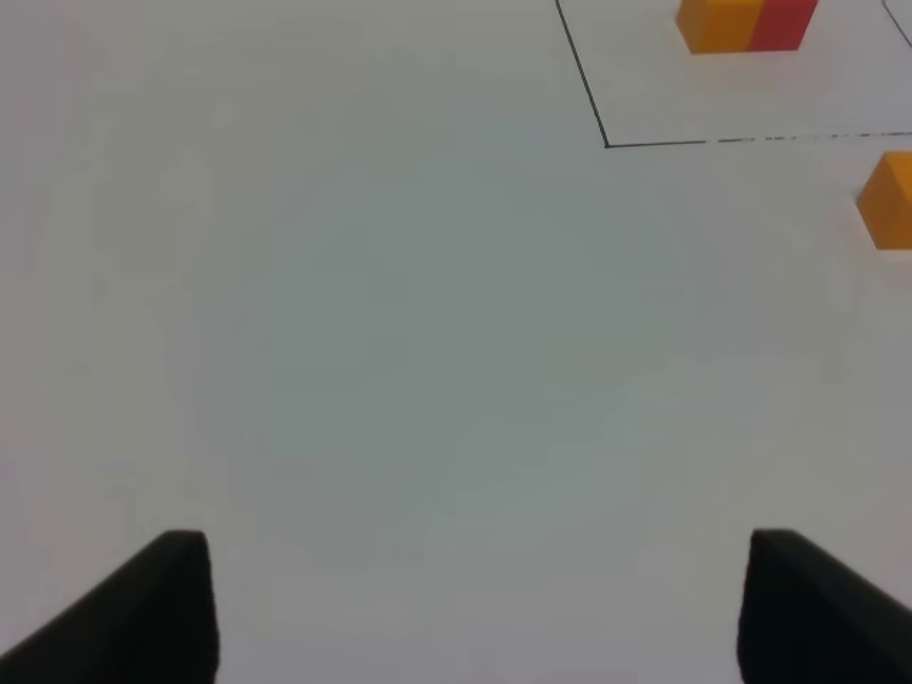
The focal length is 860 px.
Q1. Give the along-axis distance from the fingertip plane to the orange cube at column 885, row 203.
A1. 37.0 centimetres ahead.

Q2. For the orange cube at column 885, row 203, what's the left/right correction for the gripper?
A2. 23.1 centimetres right, approximately.

